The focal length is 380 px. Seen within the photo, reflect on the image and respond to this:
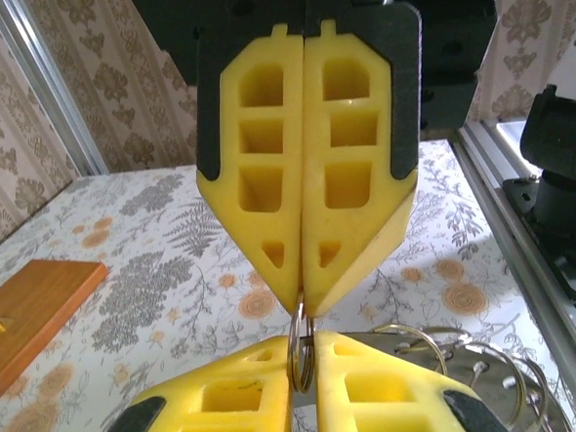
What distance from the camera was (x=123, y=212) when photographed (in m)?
0.614

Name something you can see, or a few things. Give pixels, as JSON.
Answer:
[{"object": "keyring", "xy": [295, 344]}]

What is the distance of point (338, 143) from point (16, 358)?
0.429 metres

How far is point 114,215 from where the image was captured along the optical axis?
0.613 metres

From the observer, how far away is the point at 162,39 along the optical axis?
0.114 m

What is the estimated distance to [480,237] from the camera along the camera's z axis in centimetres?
41.6

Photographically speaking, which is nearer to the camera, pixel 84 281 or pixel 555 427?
pixel 555 427

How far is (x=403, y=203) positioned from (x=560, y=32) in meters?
0.668

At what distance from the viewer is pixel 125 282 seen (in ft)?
1.529

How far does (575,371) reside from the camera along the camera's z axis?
28.1cm

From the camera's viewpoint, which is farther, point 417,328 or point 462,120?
point 417,328

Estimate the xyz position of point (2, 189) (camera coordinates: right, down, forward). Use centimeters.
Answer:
(-46.9, -4.3, 62.8)

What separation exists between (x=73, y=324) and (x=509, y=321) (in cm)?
44.1

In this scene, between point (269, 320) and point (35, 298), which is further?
point (35, 298)

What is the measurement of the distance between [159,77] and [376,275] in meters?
0.533

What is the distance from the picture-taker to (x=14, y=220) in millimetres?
644

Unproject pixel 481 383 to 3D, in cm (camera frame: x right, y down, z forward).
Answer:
(14.6, 12.7, 28.3)

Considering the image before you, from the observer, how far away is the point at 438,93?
0.409 ft
